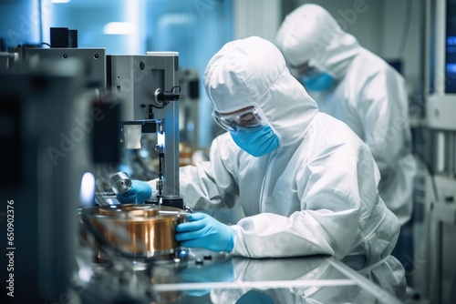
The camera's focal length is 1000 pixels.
what depth is the gold metallic drum at
=> About 270 cm
what depth is the clear goggle lens at pixel [239, 119] at
=> About 312 cm
what depth is the blue face mask at pixel [256, 140] at
=> About 315 cm
what depth is the blue nitrile glove at pixel [205, 233] at
=> About 283 cm
